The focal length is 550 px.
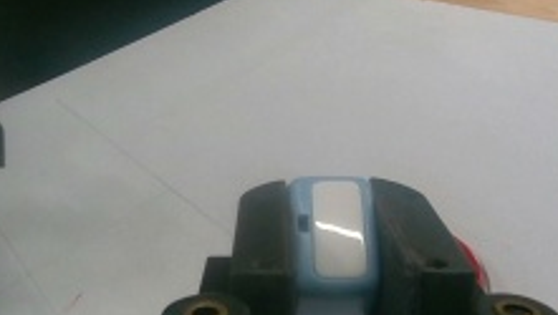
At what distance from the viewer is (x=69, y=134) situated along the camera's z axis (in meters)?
0.414

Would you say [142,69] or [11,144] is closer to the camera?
[11,144]

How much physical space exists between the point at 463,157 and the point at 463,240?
2.57 inches

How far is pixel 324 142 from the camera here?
1.119 ft

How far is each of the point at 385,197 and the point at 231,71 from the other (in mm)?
369

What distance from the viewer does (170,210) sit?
31.5 cm

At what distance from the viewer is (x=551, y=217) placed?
253 mm

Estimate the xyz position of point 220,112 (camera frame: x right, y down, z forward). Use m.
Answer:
(-0.042, -0.032, 0.399)

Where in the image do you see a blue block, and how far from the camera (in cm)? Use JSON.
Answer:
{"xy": [334, 233], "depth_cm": 9.0}

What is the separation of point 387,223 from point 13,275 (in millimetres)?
268

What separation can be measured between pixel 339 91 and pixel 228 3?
0.790 ft

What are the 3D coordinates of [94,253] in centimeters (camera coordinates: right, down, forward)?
(-10.0, 5.2, 29.6)

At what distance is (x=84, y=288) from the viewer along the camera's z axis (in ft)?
0.902

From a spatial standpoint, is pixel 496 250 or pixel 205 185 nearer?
pixel 496 250

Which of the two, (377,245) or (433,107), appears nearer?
(377,245)

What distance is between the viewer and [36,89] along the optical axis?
1.620 ft

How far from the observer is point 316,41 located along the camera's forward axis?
0.465 meters

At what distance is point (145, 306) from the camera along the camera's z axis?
25.7 centimetres
